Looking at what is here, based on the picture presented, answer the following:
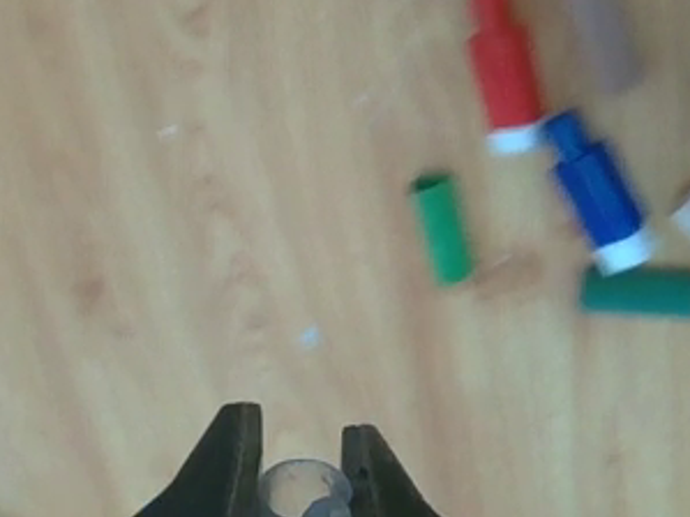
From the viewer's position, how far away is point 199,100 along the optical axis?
1.034ft

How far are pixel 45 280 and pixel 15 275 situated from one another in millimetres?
19

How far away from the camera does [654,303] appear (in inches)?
10.02

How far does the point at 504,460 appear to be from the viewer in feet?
1.05

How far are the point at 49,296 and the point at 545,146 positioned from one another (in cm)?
23.8

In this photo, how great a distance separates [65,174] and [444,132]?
0.16 m

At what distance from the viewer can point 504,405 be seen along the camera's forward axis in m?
0.31

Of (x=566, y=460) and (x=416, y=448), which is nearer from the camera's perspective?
(x=566, y=460)

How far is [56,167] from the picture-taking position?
0.37 meters

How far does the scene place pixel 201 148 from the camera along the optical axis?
325 mm

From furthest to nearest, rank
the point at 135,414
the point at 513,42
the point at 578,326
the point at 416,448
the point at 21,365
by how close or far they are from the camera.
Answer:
the point at 21,365 → the point at 135,414 → the point at 416,448 → the point at 578,326 → the point at 513,42

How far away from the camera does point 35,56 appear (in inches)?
13.61

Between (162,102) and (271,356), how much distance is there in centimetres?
9.7

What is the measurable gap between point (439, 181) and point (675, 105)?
0.216 ft

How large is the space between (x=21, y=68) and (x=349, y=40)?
14.0 centimetres

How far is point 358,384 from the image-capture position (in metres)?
0.34

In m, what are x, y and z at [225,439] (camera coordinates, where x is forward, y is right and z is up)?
(0.127, -0.016, -0.023)

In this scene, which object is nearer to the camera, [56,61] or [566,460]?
[566,460]

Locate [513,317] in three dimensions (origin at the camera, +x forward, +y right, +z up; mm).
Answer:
(290, 48, -17)

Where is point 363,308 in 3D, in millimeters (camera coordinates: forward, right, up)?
(320, 6, -16)

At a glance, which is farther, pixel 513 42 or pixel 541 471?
pixel 541 471

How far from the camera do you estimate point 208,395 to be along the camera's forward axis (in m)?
0.39

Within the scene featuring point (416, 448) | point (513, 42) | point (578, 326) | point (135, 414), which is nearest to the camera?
point (513, 42)
